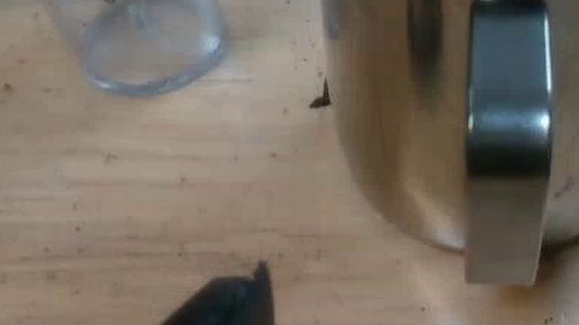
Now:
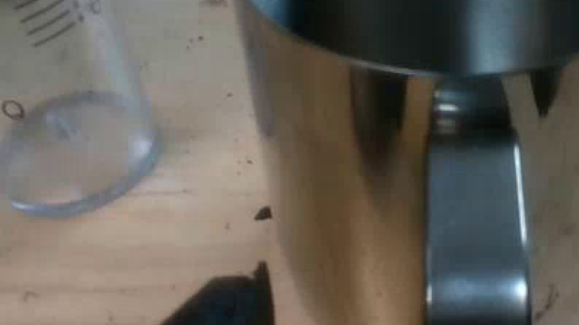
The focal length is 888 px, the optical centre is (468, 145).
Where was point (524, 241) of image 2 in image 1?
[549, 91]
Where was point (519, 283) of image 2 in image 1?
[544, 117]
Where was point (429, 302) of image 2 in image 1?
[470, 128]
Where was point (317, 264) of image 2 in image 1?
[368, 134]
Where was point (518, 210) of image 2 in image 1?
[545, 63]
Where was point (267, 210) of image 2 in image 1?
[321, 99]
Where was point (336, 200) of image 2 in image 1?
[390, 69]
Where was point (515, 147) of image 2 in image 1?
[545, 16]
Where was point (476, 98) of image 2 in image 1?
out of view
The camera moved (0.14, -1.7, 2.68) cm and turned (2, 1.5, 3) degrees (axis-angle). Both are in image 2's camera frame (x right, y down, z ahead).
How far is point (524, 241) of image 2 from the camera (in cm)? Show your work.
Match in image 1: (549, 91)
Lens distortion: small
Without the rotation = (549, 91) rotated by (-2, -1.5, -3) degrees = (523, 119)
Shift in y = 119 - 241 = -122 px
Pixels from centre = 119 - 145 = -26 px
Depth = (focal length × move down - pixels from centre × move ahead) / shift = (888 × (-1.7) - (-26) × 2.68) / (-122) = (-1509.6 - (-69.68)) / (-122) = -1439.92 / (-122) = 11.8 cm
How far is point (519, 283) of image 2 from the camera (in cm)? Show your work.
Match in image 1: (544, 117)
Lens distortion: small
Without the rotation = (544, 117) rotated by (-2, -1.5, -3) degrees = (520, 145)
Shift in y = 145 - 283 = -138 px
Pixels from centre = 145 - 145 = 0 px
Depth = (focal length × move down - pixels from centre × move ahead) / shift = (888 × (-1.7) - 0 × 2.68) / (-138) = (-1509.6 - 0) / (-138) = -1509.6 / (-138) = 10.9 cm
